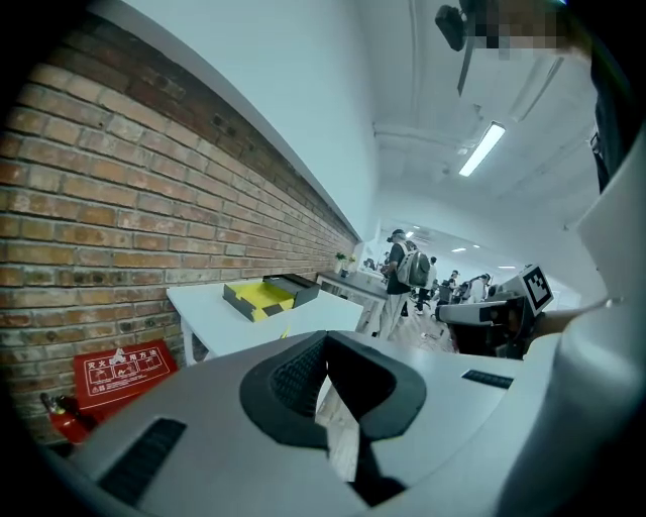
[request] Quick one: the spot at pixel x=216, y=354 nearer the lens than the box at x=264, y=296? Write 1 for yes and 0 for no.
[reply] 1
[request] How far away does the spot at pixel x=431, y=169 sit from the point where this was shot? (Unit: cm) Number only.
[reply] 235.2
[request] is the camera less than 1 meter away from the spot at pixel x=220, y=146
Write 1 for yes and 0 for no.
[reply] 1
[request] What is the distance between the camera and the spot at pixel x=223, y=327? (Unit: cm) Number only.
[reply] 35.3
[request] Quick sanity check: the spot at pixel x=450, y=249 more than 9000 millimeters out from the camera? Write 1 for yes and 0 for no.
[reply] 0
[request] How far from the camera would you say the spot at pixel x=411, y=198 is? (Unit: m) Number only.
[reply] 3.003
